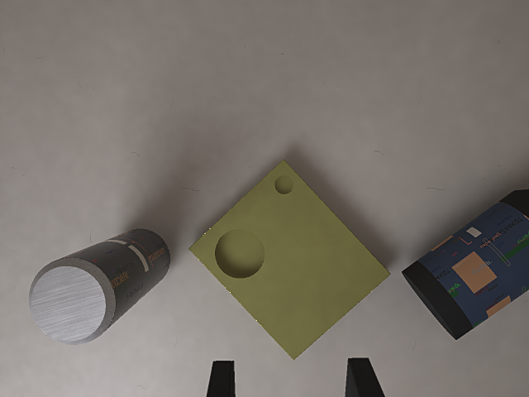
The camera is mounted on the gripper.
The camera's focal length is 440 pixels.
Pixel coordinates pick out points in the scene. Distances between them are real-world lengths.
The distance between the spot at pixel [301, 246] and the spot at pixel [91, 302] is 17.4 centimeters.
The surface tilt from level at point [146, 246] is 90°.
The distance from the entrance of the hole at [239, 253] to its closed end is 0.9 centimeters.
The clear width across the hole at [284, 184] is 1.6 centimeters.
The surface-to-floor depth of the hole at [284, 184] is 0.3 centimeters.
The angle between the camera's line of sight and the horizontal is 85°.
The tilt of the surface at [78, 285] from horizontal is 0°.
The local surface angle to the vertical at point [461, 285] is 71°.
